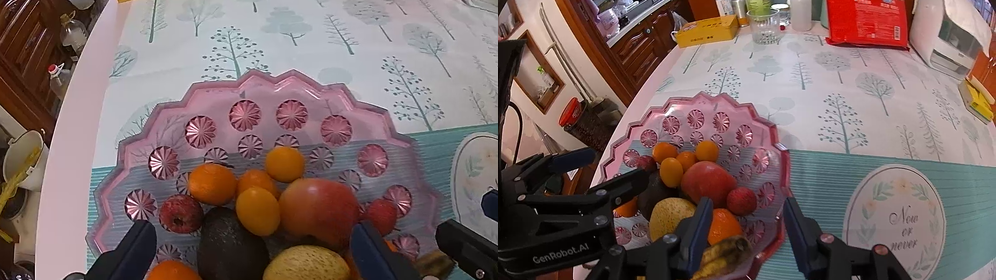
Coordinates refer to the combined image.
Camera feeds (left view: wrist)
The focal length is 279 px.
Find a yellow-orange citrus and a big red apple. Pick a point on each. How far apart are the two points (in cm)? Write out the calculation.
Yellow-orange citrus: at (258, 211), depth ≈ 19.5 cm
Big red apple: at (316, 208), depth ≈ 19.1 cm
Gap across the image ≈ 4.1 cm
Depth gap = 19.5 - 19.1 = 0.4 cm
Straight-line distance = sqrt(gap across the image^2 + depth gap^2) = sqrt(4.1^2 + 0.4^2) = 4.1 cm
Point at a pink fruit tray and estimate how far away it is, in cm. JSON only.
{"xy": [287, 87], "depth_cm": 24.4}
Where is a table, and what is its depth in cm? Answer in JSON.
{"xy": [409, 33], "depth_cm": 38.1}
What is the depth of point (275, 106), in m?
0.252
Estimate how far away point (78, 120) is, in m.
0.309
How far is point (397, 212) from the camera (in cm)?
20.8
